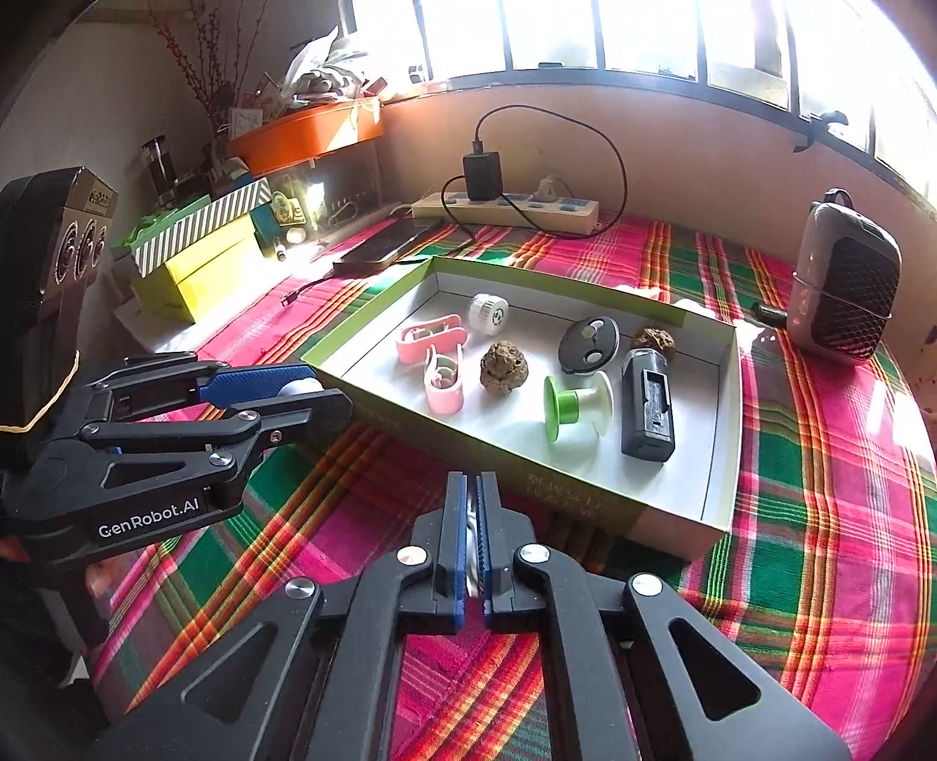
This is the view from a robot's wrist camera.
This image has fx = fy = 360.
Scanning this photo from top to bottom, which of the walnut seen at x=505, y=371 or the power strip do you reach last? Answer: the walnut
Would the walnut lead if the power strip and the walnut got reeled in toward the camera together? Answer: yes
